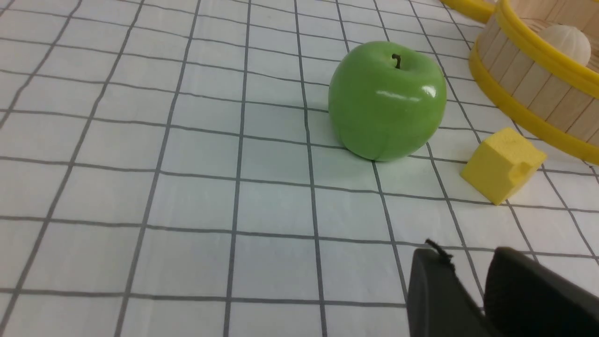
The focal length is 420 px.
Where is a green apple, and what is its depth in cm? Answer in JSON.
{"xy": [386, 98], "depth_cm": 25.5}
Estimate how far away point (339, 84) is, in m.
0.273
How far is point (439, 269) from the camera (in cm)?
10.1
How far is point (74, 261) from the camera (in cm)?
20.1
